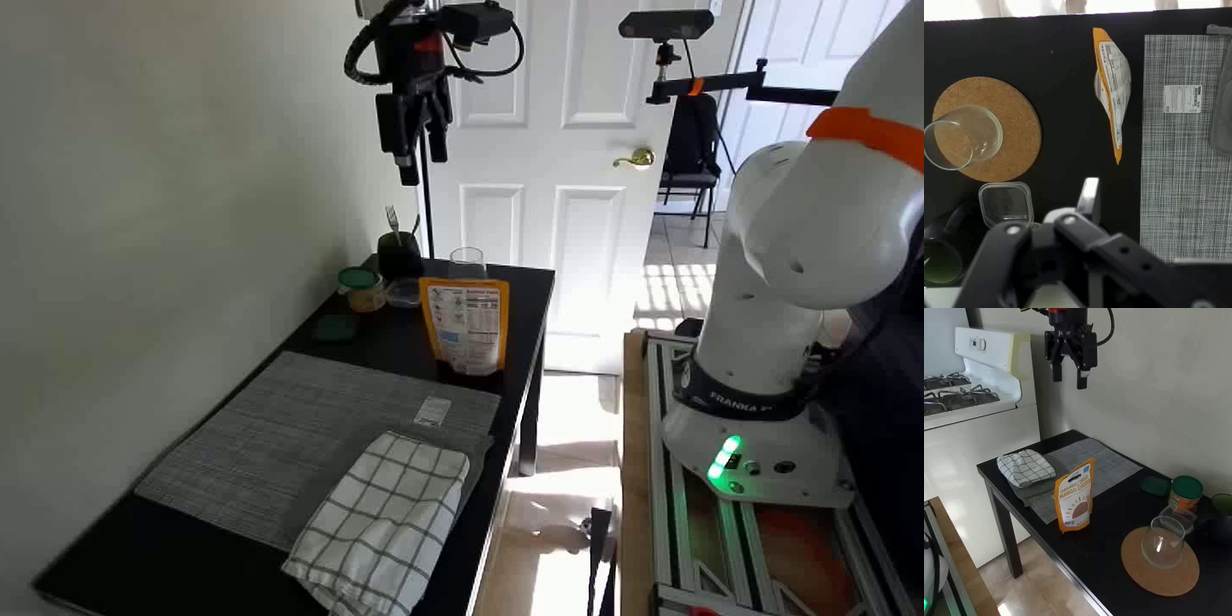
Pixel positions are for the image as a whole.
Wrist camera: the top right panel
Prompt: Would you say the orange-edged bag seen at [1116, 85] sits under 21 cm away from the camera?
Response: no

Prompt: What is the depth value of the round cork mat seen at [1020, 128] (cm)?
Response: roughly 54.7 cm

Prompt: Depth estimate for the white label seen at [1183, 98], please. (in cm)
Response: roughly 49.1 cm

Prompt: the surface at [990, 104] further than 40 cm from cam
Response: yes

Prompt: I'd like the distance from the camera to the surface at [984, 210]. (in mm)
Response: roughly 576 mm

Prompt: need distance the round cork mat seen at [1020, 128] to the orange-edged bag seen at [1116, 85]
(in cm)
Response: roughly 22.5 cm

